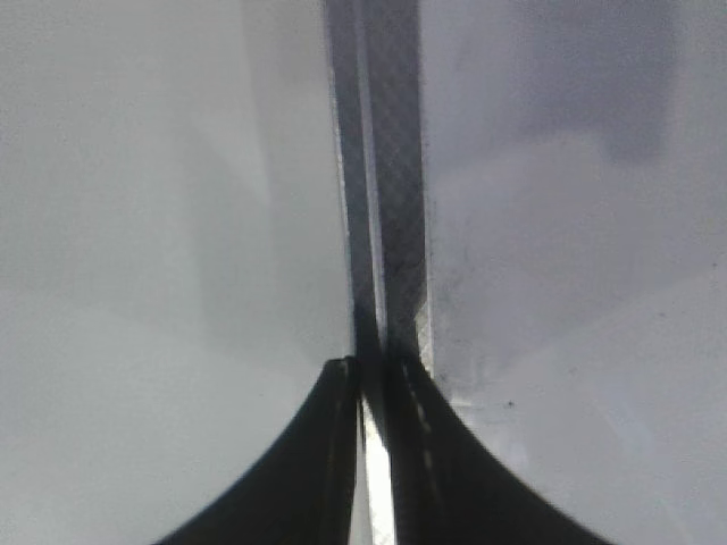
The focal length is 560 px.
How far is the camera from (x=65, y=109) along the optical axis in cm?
11.3

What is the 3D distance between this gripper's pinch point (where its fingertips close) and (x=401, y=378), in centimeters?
1.8

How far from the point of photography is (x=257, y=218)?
0.12 meters

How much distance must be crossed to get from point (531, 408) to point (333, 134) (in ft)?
0.25

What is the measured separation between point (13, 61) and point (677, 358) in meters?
0.15

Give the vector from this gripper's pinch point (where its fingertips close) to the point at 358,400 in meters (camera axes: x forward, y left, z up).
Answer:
(-0.015, 0.003, 0.004)

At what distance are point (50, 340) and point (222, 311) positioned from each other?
0.04 meters

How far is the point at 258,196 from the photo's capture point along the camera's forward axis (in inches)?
4.63

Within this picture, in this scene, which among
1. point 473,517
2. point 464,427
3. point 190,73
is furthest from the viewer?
point 190,73

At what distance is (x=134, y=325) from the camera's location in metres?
0.13

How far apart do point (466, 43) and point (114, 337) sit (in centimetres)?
9.9

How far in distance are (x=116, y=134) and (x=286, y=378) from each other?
6.5 cm

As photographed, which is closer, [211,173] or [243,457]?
[211,173]

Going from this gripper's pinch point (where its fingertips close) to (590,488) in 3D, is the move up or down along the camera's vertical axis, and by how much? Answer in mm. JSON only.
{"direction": "down", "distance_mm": 24}

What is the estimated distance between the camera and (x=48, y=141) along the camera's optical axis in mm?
115

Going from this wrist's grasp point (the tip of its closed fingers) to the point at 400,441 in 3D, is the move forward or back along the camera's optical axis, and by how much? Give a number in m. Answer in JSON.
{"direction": "back", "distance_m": 0.026}

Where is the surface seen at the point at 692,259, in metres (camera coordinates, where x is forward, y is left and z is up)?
(0.120, -0.070, -0.001)

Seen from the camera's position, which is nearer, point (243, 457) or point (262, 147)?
point (262, 147)

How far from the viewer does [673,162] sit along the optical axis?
113mm

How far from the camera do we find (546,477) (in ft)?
0.44

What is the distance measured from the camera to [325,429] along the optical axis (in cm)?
8.8

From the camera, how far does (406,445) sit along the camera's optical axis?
0.289 ft

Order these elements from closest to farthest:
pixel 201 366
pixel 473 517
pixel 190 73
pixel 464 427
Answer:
pixel 473 517, pixel 464 427, pixel 190 73, pixel 201 366

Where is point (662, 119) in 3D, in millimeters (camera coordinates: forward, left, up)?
(110, -58, 26)

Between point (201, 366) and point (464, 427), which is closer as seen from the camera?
point (464, 427)

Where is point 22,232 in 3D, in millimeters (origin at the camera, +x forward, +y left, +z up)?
(122, 74, 5)

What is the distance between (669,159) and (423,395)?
0.07 meters
